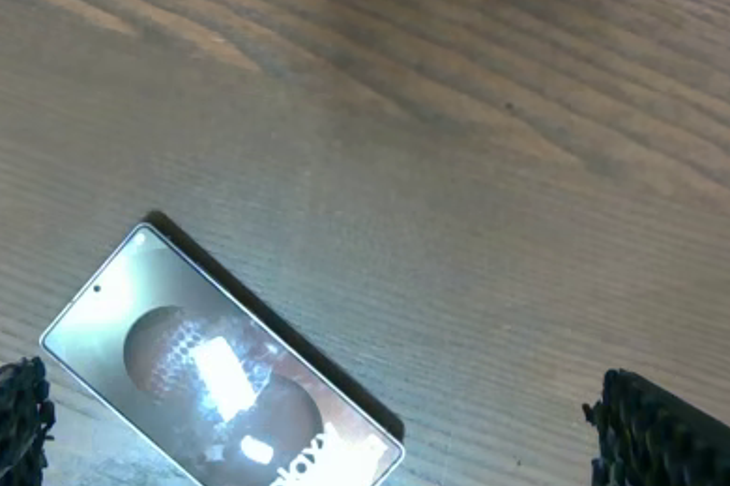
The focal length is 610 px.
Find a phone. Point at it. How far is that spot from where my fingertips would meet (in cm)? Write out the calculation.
Where the fingertips would meet: pixel (331, 405), depth ≈ 9.5 cm
Phone: pixel (158, 339), depth ≈ 27.7 cm
Ahead = object depth − fingertip depth = 27.7 − 9.5 = 18.2 cm
Right of the fingertips ≈ -8.1 cm
Down from the fingertips ≈ 3.5 cm
Distance = √(ahead² + right² + down²) = √(18.2² + (-8.1)² + 3.5²) = 20.2 cm
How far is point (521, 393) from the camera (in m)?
0.290
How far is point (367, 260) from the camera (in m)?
0.288
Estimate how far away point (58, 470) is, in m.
0.286
